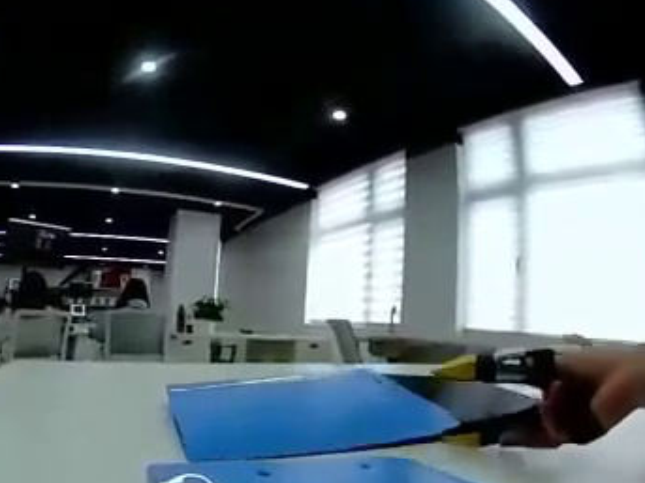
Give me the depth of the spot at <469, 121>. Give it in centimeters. The camera is 325.3 cm from the spot at <469, 121>.
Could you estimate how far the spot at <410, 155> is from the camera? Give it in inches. Maybe 149.8 in.
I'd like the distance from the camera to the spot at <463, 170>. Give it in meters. Depth: 3.256 m.
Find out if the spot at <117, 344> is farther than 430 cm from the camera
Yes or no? no
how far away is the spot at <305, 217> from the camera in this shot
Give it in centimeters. I'd estimate 534.2 cm.
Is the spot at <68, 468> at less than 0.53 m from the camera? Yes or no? yes
